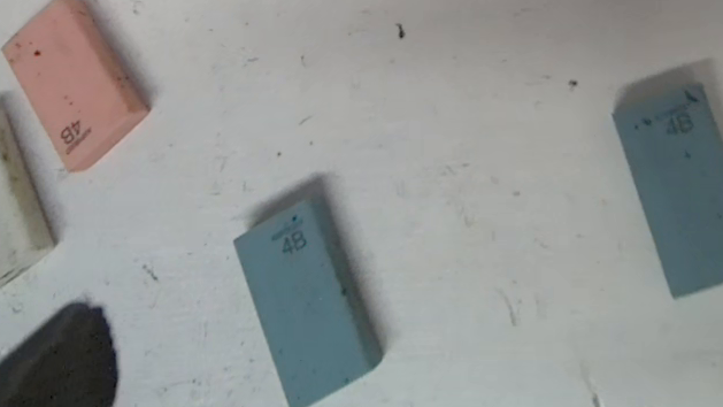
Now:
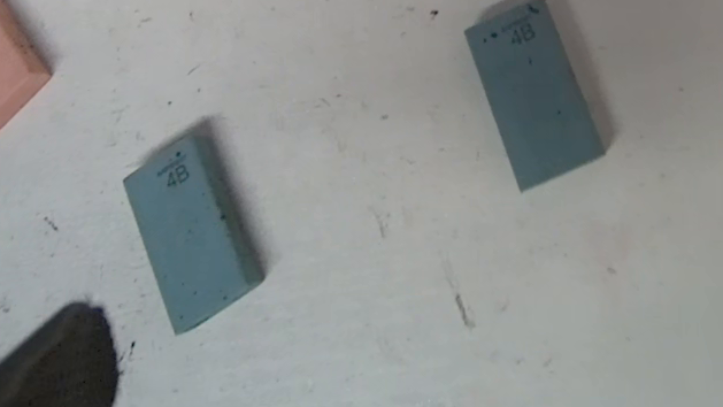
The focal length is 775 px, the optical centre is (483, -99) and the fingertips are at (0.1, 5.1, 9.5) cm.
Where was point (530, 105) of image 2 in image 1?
[686, 204]
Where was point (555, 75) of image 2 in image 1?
[715, 173]
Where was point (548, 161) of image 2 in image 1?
[706, 268]
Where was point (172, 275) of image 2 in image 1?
[289, 348]
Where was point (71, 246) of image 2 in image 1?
[172, 299]
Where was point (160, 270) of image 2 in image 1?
[273, 339]
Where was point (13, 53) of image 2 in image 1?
[109, 87]
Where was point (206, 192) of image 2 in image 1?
[325, 263]
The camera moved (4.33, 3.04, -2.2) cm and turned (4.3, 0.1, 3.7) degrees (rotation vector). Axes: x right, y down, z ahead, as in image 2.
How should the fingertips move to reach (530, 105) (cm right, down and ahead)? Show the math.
Match in image 1: (686, 204)
Lens distortion: small
Corrected for the turn = (686, 204) rotated by (-4.3, -0.1, -3.7) degrees = (713, 259)
Disparity in x = 713 - 530 = 183 px
Pixels from centre = 713 - 483 = 230 px
Depth = (focal length * move right - pixels from centre * move ahead) / disparity = (775 * 4.33 - 230 * (-2.2)) / 183 = (3355.75 - (-506)) / 183 = 3861.75 / 183 = 21.1 cm
Right of the camera: about 1.3 cm
Down from the camera: about 5.2 cm
From the fingertips = (right, down, depth) - fingertips = (1.3, 5.2, 21.1) - (0.1, 5.1, 9.5) = (1.2, 0.1, 11.6) cm
Between the fingers? no
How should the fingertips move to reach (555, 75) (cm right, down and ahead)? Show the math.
Match in image 1: (715, 173)
Lens distortion: small
Corrected for the turn = (715, 173) rotated by (-4.3, -0.1, -3.7) degrees = (740, 224)
Disparity in x = 740 - 555 = 185 px
Pixels from centre = 740 - 483 = 257 px
Depth = (focal length * move right - pixels from centre * move ahead) / disparity = (775 * 4.33 - 257 * (-2.2)) / 185 = (3355.75 - (-565.4)) / 185 = 3921.15 / 185 = 21.2 cm
Right of the camera: about 2.0 cm
Down from the camera: about 4.4 cm
From the fingertips = (right, down, depth) - fingertips = (2.0, 4.4, 21.2) - (0.1, 5.1, 9.5) = (1.9, -0.7, 11.7) cm
Between the fingers? no
